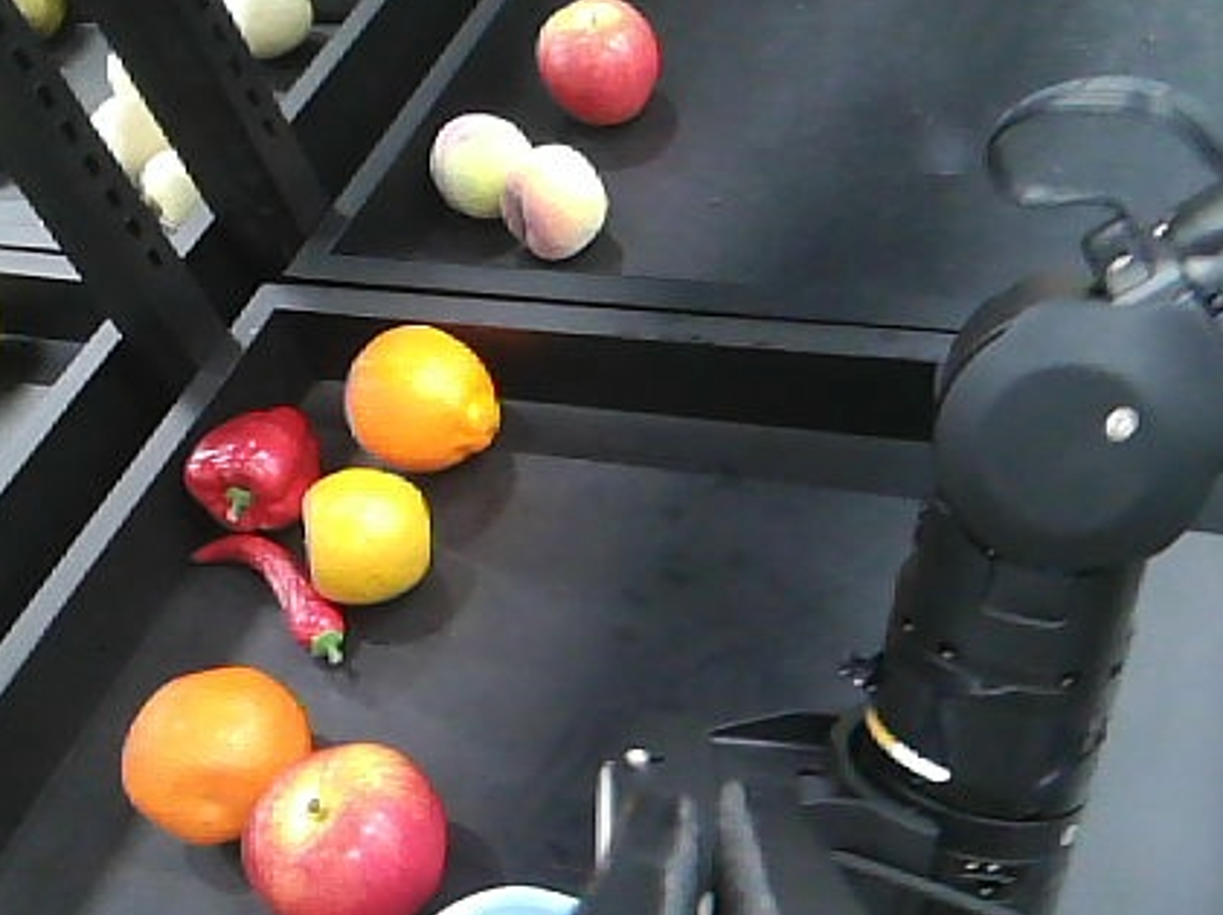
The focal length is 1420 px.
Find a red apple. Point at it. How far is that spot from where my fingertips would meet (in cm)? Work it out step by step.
Where the fingertips would meet: pixel (718, 887), depth ≈ 12.0 cm
Red apple: pixel (347, 835), depth ≈ 69.0 cm
Forward = object depth − fingertip depth = 69.0 − 12.0 = 57.0 cm
Right of the fingertips ≈ -17.8 cm
Down from the fingertips ≈ 11.7 cm
Distance = √(forward² + right² + down²) = √(57.0² + (-17.8)² + 11.7²) = 60.9 cm
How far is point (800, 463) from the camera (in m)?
0.885
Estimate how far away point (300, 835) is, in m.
0.692
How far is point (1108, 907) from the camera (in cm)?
67.0
